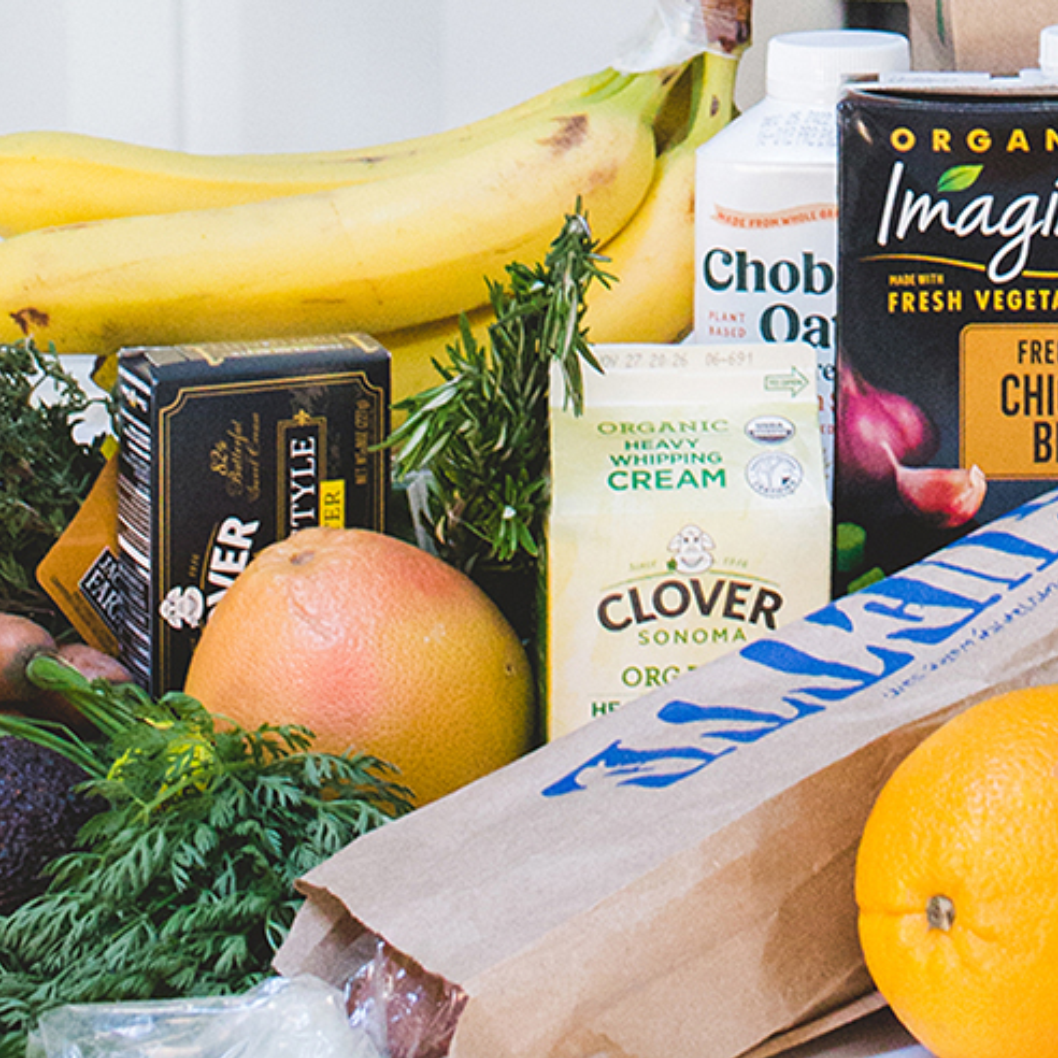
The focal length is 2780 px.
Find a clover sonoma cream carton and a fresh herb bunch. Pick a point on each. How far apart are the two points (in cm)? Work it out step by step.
Clover sonoma cream carton: pixel (680, 517), depth: about 68.9 cm
Fresh herb bunch: pixel (502, 411), depth: about 71.9 cm
Difference across the image: about 5.2 cm
Depth difference = 71.9 - 68.9 = 3.0 cm
Straight-line distance = sqrt(difference across the image^2 + depth difference^2) = sqrt(5.2^2 + 3.0^2) = 6.0 cm
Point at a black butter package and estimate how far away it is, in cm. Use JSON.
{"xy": [237, 472], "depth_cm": 72.7}
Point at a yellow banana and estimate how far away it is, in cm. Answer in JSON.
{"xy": [315, 244], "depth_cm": 82.8}
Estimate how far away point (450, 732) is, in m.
0.69
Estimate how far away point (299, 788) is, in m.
0.66
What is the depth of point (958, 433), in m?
0.71
